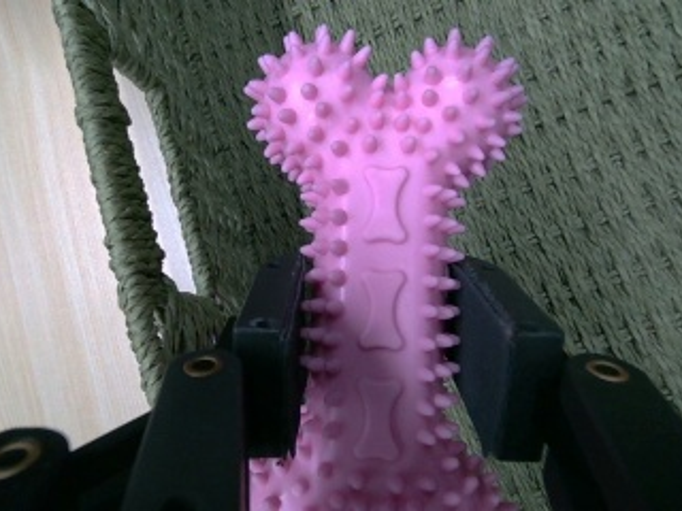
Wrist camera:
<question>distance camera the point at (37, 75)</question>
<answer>265 mm.</answer>
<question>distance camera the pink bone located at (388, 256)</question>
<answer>80 mm.</answer>
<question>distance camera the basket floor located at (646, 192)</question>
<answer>208 mm.</answer>
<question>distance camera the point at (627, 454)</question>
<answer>50 mm.</answer>
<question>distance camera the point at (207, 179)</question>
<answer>195 mm.</answer>
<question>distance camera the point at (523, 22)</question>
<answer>223 mm.</answer>
